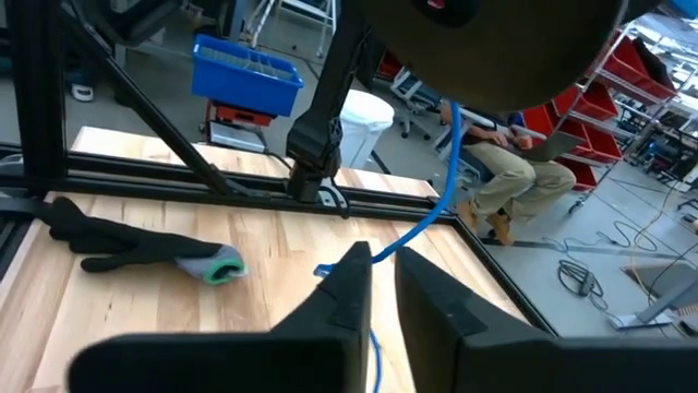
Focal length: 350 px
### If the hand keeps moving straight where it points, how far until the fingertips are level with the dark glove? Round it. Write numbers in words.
Twenty-seven centimetres.

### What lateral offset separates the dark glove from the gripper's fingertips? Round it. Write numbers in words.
Thirty-one centimetres left.

